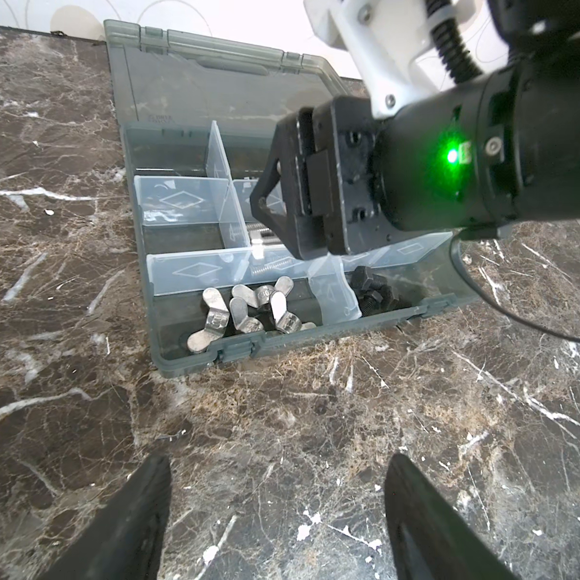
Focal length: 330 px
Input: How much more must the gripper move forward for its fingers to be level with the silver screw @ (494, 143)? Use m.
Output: 0.062 metres.
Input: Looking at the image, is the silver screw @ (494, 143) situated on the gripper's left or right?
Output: Right.
